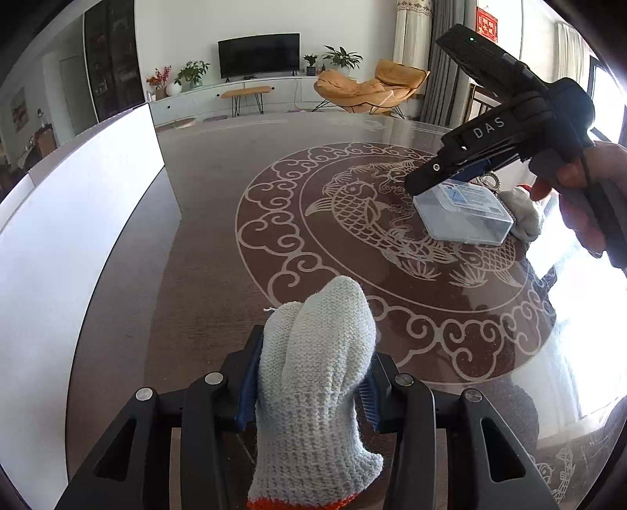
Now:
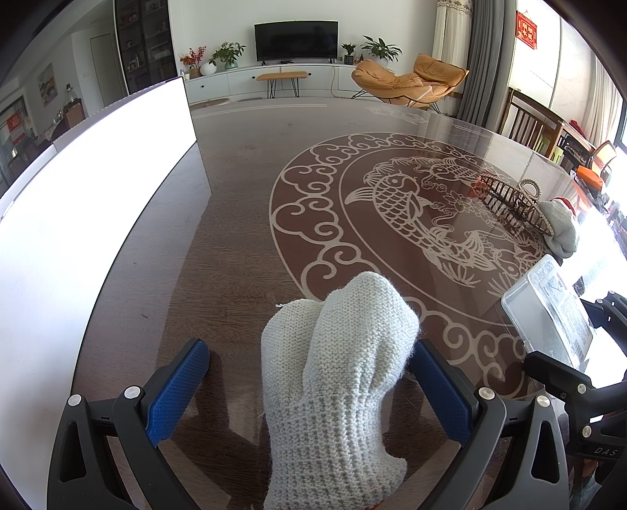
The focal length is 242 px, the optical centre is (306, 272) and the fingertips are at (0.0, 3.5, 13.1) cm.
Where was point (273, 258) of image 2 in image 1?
[241, 272]
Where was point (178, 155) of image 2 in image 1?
[149, 180]
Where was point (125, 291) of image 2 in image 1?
[109, 314]
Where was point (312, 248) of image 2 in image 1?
[276, 260]
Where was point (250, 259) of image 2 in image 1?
[220, 274]
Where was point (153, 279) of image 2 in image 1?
[134, 300]
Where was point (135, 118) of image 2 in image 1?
[107, 149]
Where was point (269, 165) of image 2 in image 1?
[234, 183]
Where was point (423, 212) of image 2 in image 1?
[380, 215]
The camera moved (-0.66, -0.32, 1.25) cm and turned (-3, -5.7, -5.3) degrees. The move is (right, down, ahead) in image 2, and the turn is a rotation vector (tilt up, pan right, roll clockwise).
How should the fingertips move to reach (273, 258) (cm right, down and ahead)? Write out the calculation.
Same point in image 1: (241, 272)
Lens distortion: small
Without the rotation = (241, 272) rotated by (3, 5.7, 5.3) degrees = (267, 255)
Parallax in x = 267 - 273 = -6 px, too small to triangulate
Estimated depth: about 15.2 cm
Right of the camera = (x - centre x) * depth / focal length = (273 - 306) * 15.2 / 242 = -2.1 cm
Down from the camera = (y - centre y) * depth / focal length = (258 - 272) * 15.2 / 242 = -0.9 cm
From the fingertips = (right, down, depth) - fingertips = (-2.1, -0.9, 15.2) - (0.0, 3.5, 13.1) = (-2.1, -4.4, 2.1) cm
Would the fingertips close on that exact spot? no
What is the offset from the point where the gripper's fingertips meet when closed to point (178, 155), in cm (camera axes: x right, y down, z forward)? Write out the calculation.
Same point in image 1: (149, 180)
Lens distortion: too large to triangulate
Estimated depth: about 24.1 cm
Right of the camera: about -15.6 cm
Down from the camera: about -14.3 cm
From the fingertips = (right, down, depth) - fingertips = (-15.6, -14.3, 24.1) - (0.0, 3.5, 13.1) = (-15.6, -17.8, 11.0) cm
Would the fingertips close on that exact spot? no
